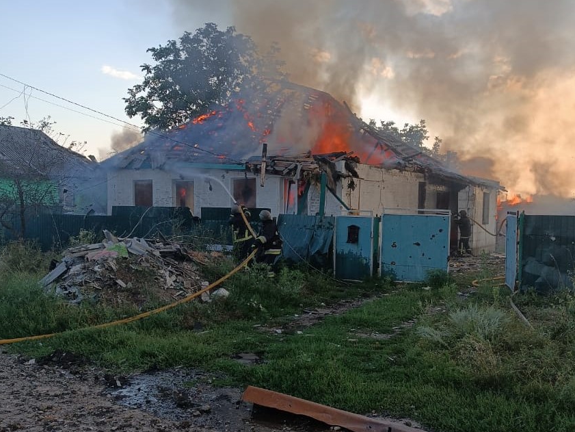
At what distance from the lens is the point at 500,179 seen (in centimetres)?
2897

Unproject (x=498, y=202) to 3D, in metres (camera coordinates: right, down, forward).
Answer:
(12.71, -0.82, 28.21)

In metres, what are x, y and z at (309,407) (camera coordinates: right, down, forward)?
(0.19, 1.62, 4.01)

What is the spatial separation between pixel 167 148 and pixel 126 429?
48.5ft

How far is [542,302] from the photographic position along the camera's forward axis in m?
8.32

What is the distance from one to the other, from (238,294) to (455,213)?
14.9m

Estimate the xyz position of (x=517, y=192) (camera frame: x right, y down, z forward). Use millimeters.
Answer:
(14708, -1534, 30000)

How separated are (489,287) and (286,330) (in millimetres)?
4695

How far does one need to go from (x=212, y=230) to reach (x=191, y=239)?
0.95 m

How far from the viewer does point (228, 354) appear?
5.78 metres

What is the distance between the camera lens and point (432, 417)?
385cm

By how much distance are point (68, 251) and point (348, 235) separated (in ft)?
20.7

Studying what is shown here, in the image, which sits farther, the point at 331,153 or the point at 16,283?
the point at 331,153

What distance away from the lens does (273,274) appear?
9656 mm

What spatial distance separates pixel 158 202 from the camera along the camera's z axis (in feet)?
57.2

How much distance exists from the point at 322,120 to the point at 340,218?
8.87 m

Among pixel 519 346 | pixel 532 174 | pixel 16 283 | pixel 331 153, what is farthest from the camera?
pixel 532 174

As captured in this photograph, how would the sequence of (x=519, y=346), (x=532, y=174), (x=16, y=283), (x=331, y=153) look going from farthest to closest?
(x=532, y=174)
(x=331, y=153)
(x=16, y=283)
(x=519, y=346)

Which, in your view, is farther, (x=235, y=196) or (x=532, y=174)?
(x=532, y=174)

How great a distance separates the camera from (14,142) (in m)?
15.6

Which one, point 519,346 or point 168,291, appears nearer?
point 519,346

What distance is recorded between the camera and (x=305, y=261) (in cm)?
1182

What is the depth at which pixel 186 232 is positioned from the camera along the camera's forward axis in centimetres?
1258
